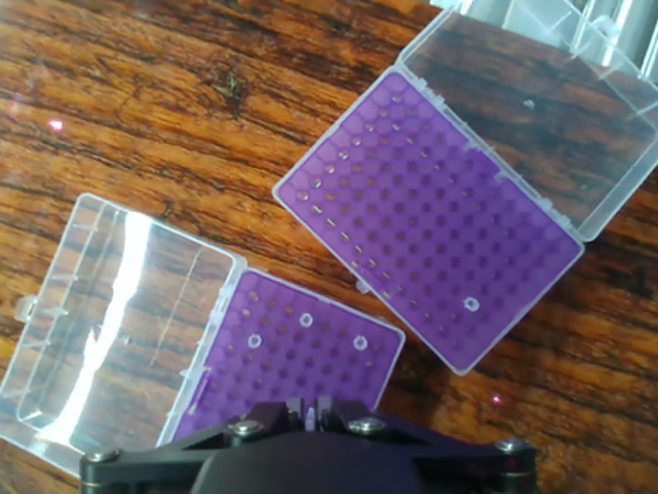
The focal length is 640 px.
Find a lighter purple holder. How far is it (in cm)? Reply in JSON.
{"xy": [415, 206], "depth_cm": 29.1}
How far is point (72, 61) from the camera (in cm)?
33.2
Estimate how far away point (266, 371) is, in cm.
29.0
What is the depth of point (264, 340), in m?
0.29
